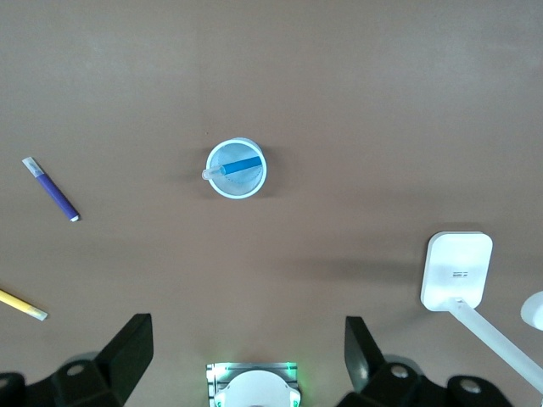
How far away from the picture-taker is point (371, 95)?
56.0cm

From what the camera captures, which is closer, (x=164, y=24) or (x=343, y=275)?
(x=164, y=24)

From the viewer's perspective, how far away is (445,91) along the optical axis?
561mm

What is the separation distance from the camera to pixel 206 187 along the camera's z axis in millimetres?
599

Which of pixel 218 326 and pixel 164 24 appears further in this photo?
pixel 218 326

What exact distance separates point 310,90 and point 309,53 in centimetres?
5.8

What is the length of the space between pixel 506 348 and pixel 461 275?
16.1cm

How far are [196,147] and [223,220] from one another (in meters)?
0.143

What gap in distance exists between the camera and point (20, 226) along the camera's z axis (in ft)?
2.007

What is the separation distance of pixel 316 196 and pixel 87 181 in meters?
0.416

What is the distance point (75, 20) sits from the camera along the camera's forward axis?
518 millimetres

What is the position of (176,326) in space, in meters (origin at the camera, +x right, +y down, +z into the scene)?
(-0.201, 0.254, 0.680)

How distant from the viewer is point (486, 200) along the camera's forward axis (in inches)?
24.34

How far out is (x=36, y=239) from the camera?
0.620 metres

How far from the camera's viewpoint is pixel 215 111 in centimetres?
56.2

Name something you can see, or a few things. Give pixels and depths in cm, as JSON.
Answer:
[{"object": "blue cup", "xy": [236, 168], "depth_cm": 52.6}, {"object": "white stand", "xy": [456, 270], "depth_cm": 64.0}]

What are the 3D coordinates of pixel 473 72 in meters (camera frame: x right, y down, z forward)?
(0.341, -0.225, 0.553)
